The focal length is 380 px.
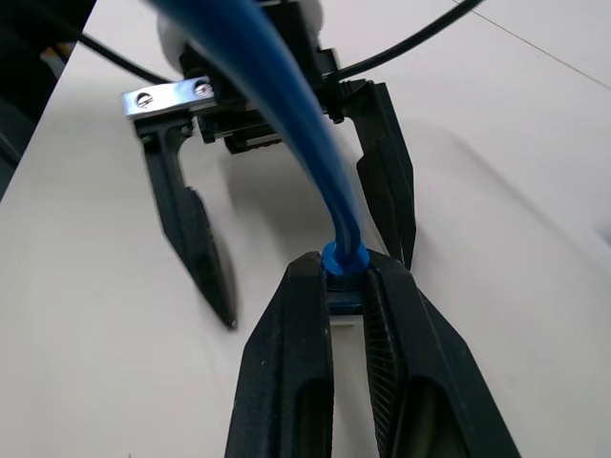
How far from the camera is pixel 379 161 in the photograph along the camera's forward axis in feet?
0.470

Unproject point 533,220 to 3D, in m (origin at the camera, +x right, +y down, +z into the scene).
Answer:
(0.110, -0.004, 0.176)

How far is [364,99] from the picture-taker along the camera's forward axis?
0.151 m

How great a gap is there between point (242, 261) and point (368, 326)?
94 mm

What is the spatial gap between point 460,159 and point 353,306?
0.489 ft

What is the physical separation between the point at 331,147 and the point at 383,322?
0.033 metres

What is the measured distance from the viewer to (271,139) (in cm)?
15.6

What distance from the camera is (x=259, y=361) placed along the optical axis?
0.207 feet

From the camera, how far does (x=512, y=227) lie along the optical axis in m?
0.172

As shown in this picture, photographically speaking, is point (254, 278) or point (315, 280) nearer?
point (315, 280)

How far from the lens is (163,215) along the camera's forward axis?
131 mm

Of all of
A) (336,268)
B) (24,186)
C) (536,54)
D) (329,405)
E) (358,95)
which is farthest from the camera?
(536,54)

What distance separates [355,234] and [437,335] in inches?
0.97

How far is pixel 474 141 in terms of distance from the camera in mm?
217

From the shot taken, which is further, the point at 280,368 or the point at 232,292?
the point at 232,292

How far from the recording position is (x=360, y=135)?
0.522ft

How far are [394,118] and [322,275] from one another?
0.285ft

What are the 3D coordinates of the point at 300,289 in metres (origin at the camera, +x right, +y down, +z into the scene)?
(0.000, 0.012, 0.074)

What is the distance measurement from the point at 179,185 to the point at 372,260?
8.1cm

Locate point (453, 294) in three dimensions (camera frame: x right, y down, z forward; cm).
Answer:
(5.9, 2.5, 14.5)

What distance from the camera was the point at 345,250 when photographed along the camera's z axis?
0.266ft

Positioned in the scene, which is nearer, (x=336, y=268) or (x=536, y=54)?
(x=336, y=268)

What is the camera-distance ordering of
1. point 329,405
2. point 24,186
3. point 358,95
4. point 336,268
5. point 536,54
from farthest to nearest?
1. point 536,54
2. point 24,186
3. point 358,95
4. point 336,268
5. point 329,405
